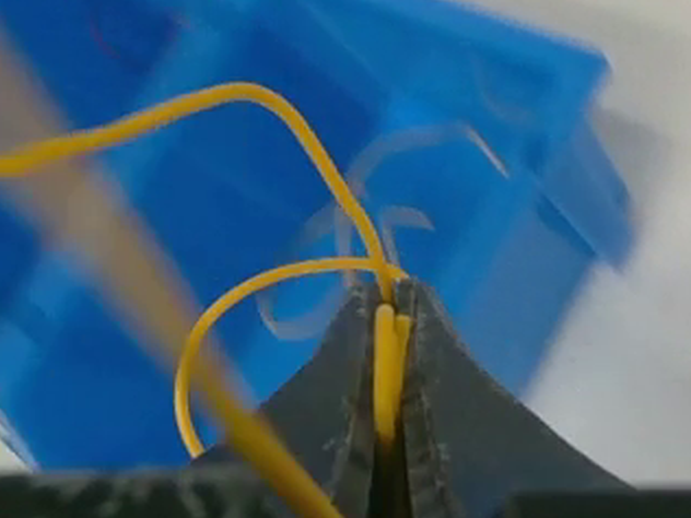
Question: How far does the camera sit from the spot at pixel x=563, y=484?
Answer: about 7.3 cm

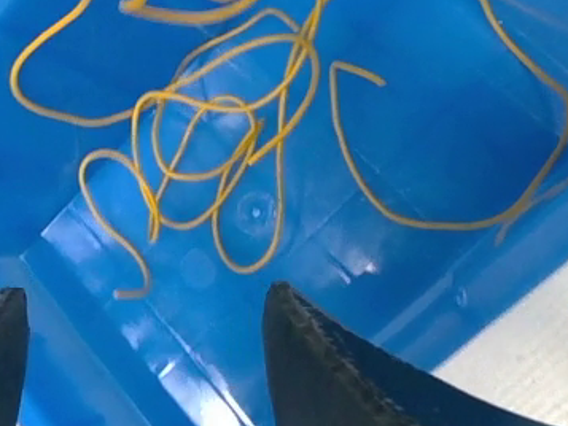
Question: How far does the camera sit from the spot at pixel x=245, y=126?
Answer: about 27.4 cm

